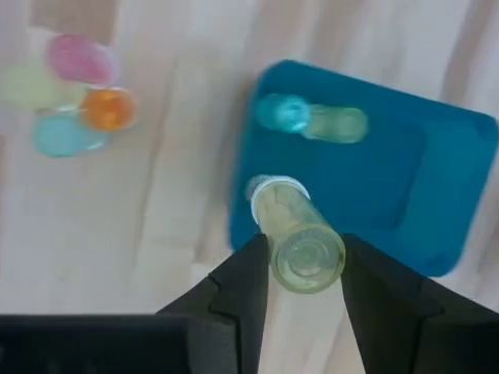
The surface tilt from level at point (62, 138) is 4 deg.
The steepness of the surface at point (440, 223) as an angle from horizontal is 85 deg.
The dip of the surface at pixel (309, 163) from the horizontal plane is 1 deg.
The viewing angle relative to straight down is 18 deg.
